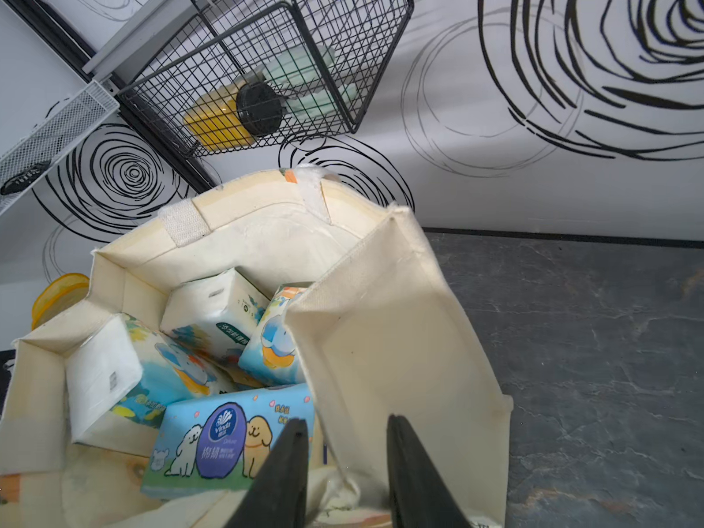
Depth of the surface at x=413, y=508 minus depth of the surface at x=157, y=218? -8.3 inches
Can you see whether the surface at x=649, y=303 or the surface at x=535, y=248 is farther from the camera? The surface at x=535, y=248
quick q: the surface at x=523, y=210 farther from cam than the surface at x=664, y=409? Yes
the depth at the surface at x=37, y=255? 22.7 inches
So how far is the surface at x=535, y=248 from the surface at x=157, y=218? 18.3 inches
